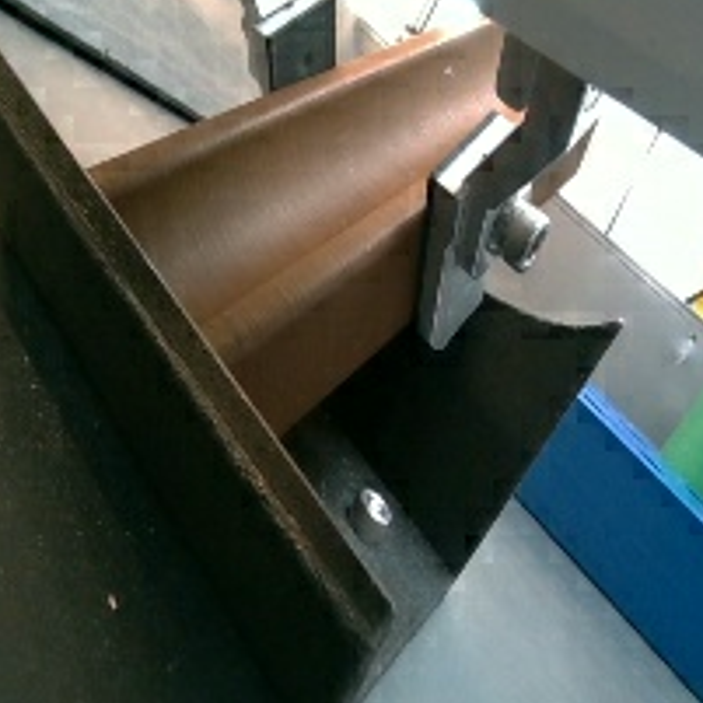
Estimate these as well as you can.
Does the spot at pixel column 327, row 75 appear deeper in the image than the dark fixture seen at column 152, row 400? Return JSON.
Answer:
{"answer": true}
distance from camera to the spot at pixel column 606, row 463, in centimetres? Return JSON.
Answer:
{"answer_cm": 26.4}
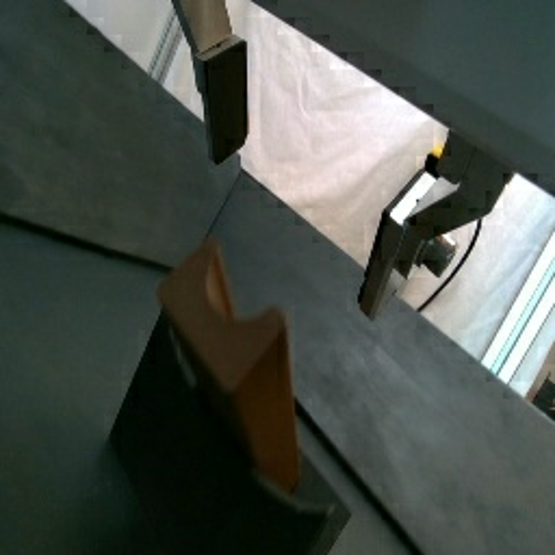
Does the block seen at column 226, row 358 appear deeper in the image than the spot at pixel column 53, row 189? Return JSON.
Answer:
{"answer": false}
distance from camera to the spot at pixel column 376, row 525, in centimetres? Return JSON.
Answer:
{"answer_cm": 31.0}
